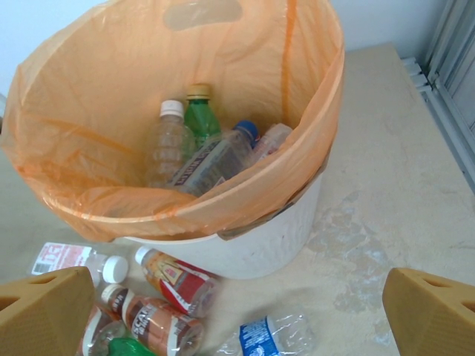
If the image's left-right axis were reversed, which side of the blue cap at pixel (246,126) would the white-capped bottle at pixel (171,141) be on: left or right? Right
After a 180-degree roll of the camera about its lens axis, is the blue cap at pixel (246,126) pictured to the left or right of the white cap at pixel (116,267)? Left
